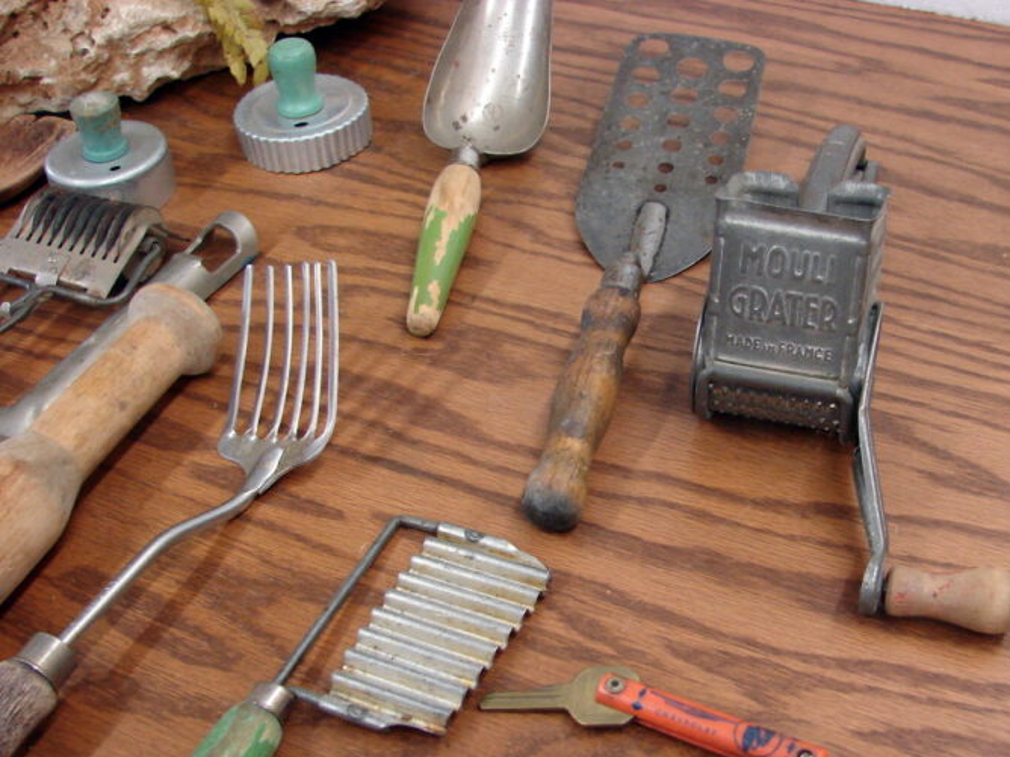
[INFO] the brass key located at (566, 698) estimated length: 4.9 cm
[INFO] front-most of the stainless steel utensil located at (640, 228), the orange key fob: the orange key fob
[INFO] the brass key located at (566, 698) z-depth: 56.0 cm
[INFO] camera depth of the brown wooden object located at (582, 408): 61.4 cm
